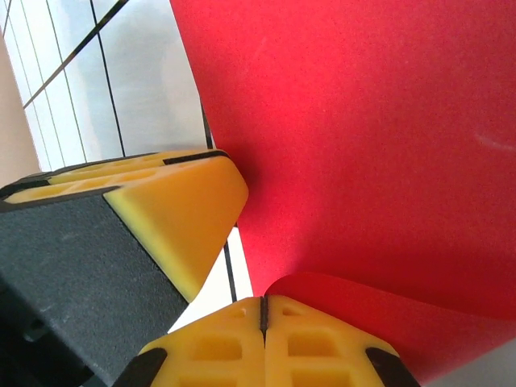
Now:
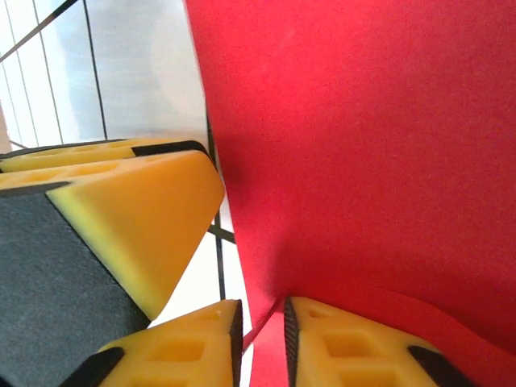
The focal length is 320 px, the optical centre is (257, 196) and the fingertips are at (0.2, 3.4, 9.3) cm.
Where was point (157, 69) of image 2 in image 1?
[165, 91]
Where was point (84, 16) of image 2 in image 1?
[100, 51]
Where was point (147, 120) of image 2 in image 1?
[160, 138]
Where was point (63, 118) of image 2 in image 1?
[86, 142]
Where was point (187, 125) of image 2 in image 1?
[193, 137]
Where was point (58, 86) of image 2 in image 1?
[81, 115]
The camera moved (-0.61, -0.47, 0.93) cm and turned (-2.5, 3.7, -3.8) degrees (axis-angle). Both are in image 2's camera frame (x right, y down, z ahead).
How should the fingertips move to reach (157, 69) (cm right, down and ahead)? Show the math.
In image 1: (165, 91)
Lens distortion: small
Corrected for the turn = (165, 91) rotated by (2.5, -3.7, 3.8) degrees = (148, 66)
Parallax in x = 148 - 157 = -9 px, too small to triangulate
Depth by eye ≈ 12.2 cm
Right of the camera = (x - centre x) * depth / focal length = (157 - 257) * 12.2 / 320 = -3.8 cm
Down from the camera = (y - centre y) * depth / focal length = (69 - 196) * 12.2 / 320 = -4.8 cm
From the fingertips = (right, down, depth) - fingertips = (-3.8, -4.8, 12.2) - (0.2, 3.4, 9.3) = (-4.0, -8.2, 2.9) cm
Between the fingers? no
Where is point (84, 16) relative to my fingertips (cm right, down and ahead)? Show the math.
In image 1: (100, 51)
Lens distortion: small
Corrected for the turn = (100, 51) rotated by (2.5, -3.7, 3.8) degrees = (81, 17)
Parallax in x = 81 - 84 = -3 px, too small to triangulate
Depth by eye ≈ 16.2 cm
Right of the camera ≈ -8.9 cm
Down from the camera ≈ -9.3 cm
From the fingertips = (right, down, depth) - fingertips = (-8.9, -9.3, 16.2) - (0.2, 3.4, 9.3) = (-9.1, -12.7, 6.9) cm
Between the fingers? no
